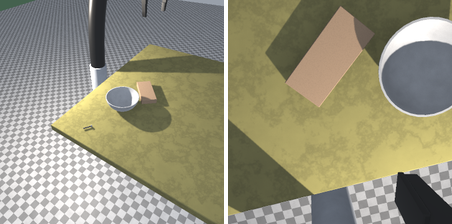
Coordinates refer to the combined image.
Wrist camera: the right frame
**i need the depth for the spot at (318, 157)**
around 17.9 in

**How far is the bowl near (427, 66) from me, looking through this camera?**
around 17.1 in

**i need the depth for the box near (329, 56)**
around 15.5 in

